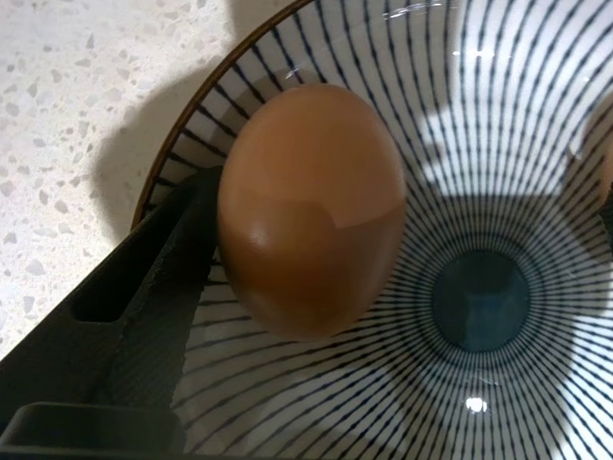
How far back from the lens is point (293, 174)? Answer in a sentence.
From where the picture was taken, point (293, 174) is about 10.0 cm away.
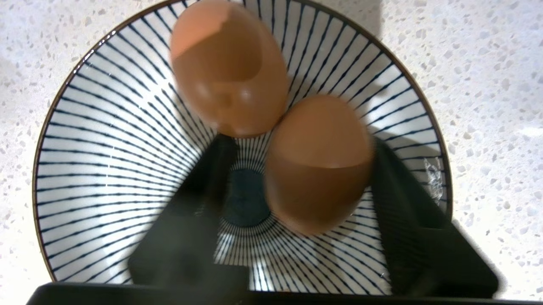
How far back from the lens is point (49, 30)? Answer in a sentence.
From where the picture was taken, point (49, 30) is about 14.7 cm away.
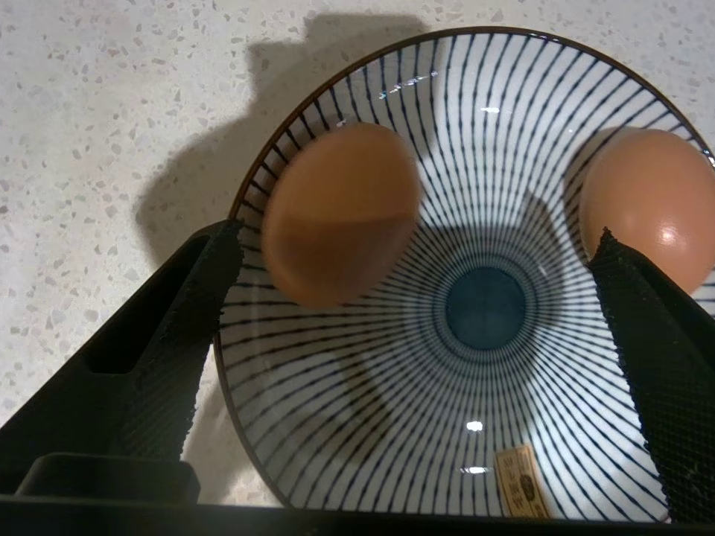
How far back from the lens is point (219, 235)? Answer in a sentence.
From where the picture was taken, point (219, 235) is about 11.6 cm away.
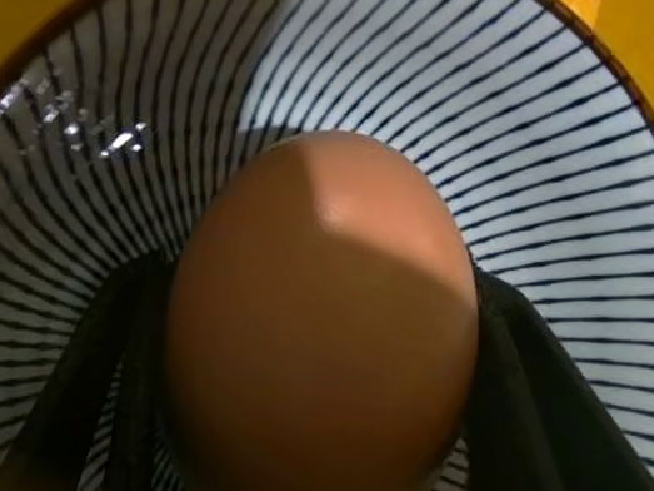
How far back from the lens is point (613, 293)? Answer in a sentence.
From where the picture was taken, point (613, 293) is about 13.7 cm away.
